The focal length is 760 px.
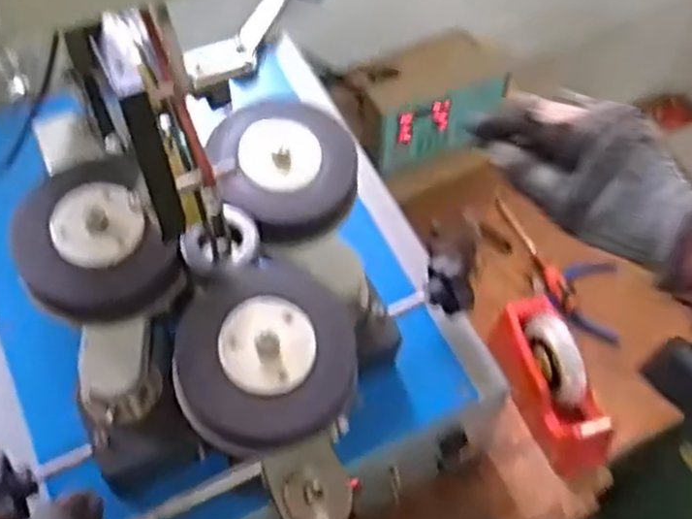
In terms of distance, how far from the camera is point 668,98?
1.956 m

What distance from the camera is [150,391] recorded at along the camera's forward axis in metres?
0.693

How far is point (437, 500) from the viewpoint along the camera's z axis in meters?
0.880

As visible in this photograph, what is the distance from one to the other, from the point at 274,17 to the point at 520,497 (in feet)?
2.257

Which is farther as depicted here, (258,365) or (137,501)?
(137,501)

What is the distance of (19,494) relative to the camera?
2.193 ft

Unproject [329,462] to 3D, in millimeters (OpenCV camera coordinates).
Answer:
(-14, 162, 625)

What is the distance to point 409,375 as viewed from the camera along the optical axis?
0.803m

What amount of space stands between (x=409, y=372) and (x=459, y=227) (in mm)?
385

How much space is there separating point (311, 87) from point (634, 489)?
108.6cm

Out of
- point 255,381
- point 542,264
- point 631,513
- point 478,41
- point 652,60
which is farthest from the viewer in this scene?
point 652,60

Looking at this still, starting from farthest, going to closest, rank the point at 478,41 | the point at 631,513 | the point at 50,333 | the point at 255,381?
the point at 631,513 > the point at 478,41 > the point at 50,333 > the point at 255,381

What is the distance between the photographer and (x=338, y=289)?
28.55 inches

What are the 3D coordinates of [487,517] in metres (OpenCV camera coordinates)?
(0.162, 0.293, 0.892)

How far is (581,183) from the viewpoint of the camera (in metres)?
0.401

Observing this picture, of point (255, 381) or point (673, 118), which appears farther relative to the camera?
point (673, 118)

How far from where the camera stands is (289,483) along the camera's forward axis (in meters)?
0.628

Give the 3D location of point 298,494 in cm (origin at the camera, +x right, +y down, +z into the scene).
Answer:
(-3.9, 18.9, 63.0)

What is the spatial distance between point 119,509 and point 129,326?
0.170 metres

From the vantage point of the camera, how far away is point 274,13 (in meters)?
0.998

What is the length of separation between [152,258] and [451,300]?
33.2 centimetres

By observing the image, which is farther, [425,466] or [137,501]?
[425,466]

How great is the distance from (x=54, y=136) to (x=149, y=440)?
0.350 m
